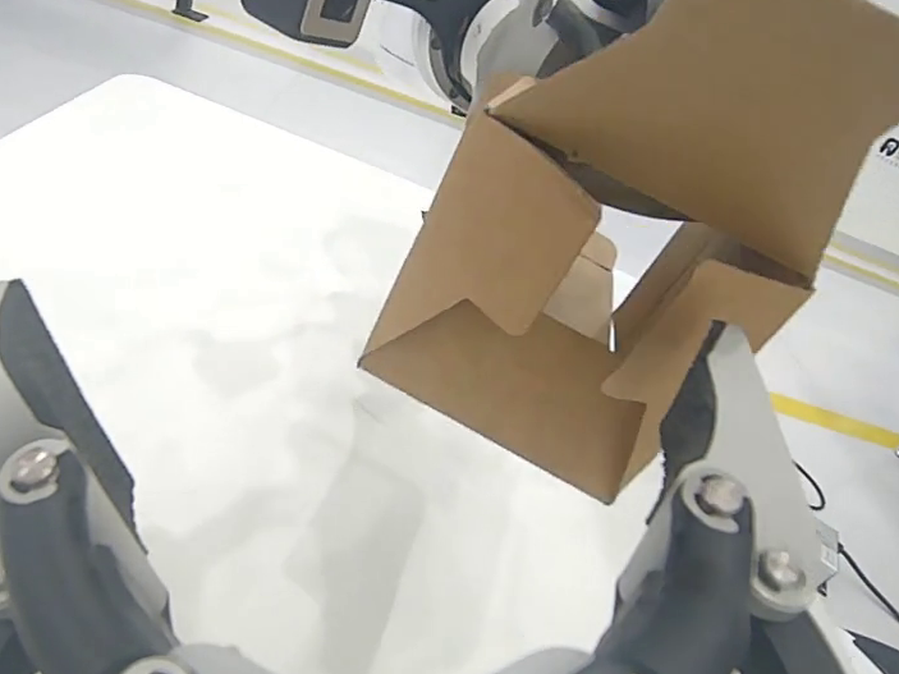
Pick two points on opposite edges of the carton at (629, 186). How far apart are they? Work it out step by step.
Physical size ~ 7.7 cm
Edges: (499, 94), (799, 306)
Size in pixels = sqrt((799 - 499)**2 + (306 - 94)**2) = 367 px
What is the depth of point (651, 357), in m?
0.142
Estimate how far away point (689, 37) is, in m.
0.090
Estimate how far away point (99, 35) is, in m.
2.335
